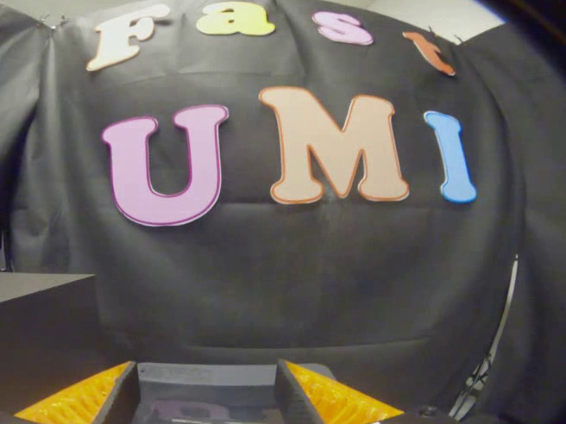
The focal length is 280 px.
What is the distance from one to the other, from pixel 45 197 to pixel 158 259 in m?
0.362

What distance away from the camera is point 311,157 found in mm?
564

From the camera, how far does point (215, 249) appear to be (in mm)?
566

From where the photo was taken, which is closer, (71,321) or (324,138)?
(71,321)

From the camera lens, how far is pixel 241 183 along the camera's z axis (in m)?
0.563

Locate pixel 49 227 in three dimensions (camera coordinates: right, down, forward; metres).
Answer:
(-0.563, 0.021, 0.522)

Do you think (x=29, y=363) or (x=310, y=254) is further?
(x=310, y=254)

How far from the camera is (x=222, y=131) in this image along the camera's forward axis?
0.564m

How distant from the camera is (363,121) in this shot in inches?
23.46

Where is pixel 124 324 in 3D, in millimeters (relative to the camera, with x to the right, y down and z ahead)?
(-368, 302, 541)

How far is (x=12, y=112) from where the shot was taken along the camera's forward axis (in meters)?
0.443

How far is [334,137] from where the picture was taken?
57.4cm

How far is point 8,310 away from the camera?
0.490 feet

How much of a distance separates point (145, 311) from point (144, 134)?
1.547 feet

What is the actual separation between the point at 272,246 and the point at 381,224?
24.8 centimetres

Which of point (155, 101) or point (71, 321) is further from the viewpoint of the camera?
point (155, 101)

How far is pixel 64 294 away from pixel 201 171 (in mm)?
381
